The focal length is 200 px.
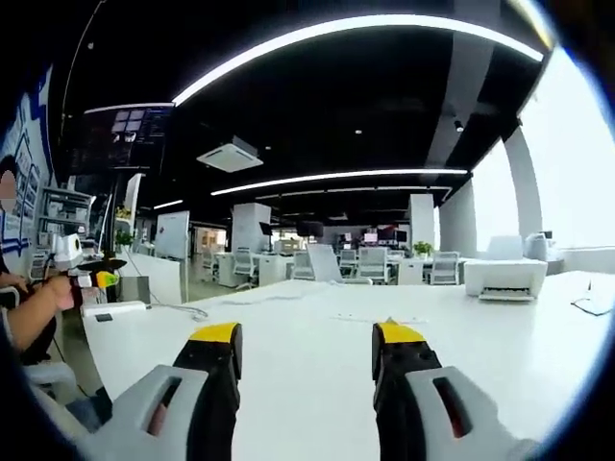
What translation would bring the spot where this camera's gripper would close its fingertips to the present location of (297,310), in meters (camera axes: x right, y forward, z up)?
(-0.043, 0.507, -0.200)

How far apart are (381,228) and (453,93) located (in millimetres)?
4117

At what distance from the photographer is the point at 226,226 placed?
5060 millimetres

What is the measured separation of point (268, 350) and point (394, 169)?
13.500 feet

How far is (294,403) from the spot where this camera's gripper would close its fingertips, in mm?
182

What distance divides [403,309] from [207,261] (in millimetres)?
4956

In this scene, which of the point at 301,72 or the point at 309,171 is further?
the point at 309,171

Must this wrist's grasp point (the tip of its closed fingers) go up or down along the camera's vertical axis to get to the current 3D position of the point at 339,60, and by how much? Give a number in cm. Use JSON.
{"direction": "up", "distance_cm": 189.1}

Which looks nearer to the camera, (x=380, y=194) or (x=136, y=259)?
(x=136, y=259)

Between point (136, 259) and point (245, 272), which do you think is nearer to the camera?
point (136, 259)

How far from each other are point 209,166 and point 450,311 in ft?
15.136

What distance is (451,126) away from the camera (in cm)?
225.3

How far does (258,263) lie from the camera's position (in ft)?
13.095

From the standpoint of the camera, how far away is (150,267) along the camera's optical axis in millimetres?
1522

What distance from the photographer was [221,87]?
1.854 m

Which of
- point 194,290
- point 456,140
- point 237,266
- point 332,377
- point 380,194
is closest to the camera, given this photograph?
point 332,377

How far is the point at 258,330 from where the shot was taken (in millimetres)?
443

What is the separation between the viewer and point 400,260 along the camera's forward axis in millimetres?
2898

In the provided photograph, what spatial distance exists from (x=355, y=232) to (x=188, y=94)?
4.876 meters

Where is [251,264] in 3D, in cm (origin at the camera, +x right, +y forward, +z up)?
(-111.2, 391.2, -62.5)

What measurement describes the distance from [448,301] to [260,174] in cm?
456.1

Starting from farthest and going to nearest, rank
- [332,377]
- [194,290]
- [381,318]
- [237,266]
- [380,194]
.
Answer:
1. [380,194]
2. [237,266]
3. [194,290]
4. [381,318]
5. [332,377]

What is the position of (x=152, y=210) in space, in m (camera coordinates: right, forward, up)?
(-4.369, 4.479, 0.639)

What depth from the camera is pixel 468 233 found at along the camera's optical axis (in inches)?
142.00

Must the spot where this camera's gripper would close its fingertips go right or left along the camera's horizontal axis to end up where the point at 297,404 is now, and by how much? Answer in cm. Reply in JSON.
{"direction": "left", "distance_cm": 2.4}

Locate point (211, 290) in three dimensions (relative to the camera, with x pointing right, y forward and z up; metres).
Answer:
(-1.914, 3.650, -1.153)

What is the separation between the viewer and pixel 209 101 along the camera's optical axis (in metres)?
2.048
